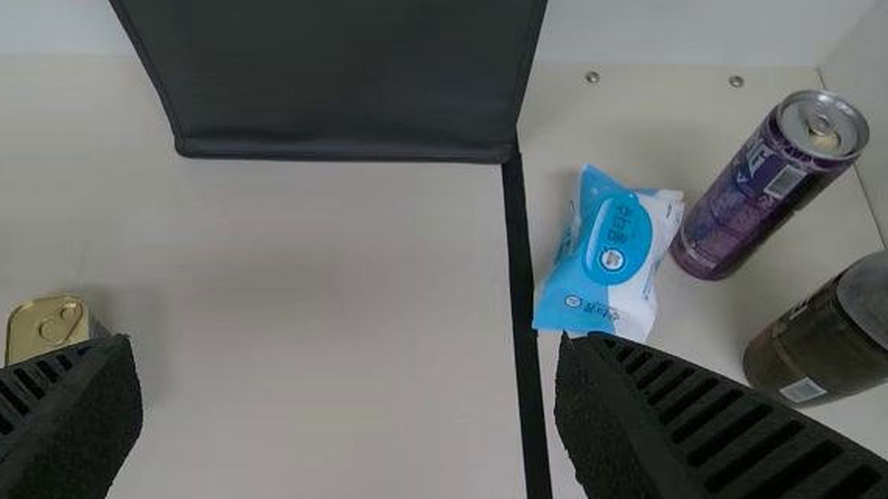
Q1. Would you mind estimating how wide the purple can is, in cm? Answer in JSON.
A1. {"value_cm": 5.4}

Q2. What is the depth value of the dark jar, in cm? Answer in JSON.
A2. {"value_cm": 38.0}

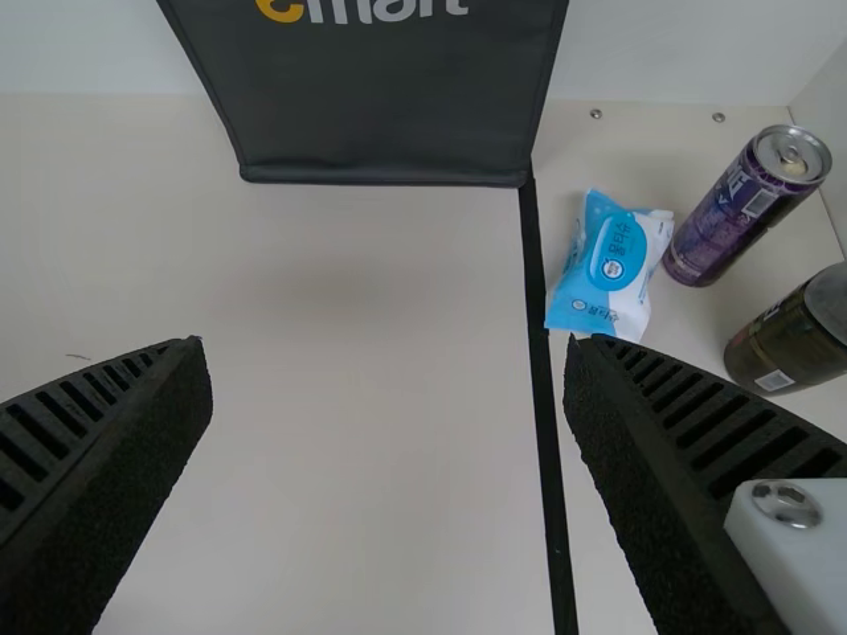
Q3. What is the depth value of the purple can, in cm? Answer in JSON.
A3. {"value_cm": 39.8}

